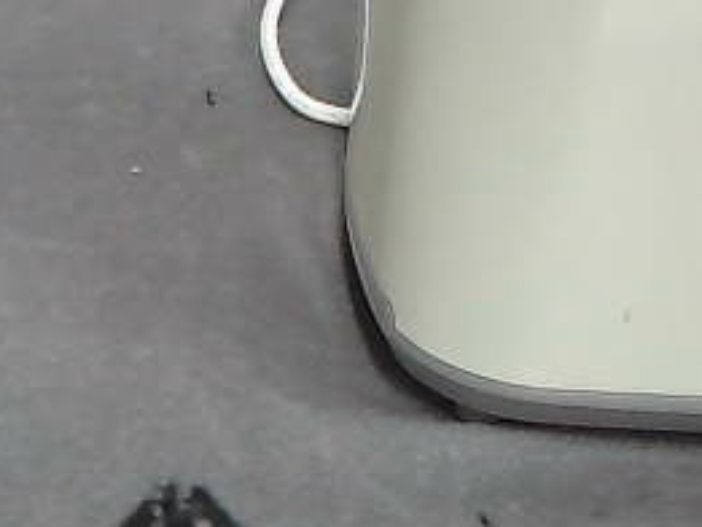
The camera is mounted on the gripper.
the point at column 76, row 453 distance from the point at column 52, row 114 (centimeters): 21.6
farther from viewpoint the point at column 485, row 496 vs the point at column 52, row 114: point at column 52, row 114
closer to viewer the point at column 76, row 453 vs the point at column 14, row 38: point at column 76, row 453
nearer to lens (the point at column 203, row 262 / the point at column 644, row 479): point at column 644, row 479
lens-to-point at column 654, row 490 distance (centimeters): 33.0
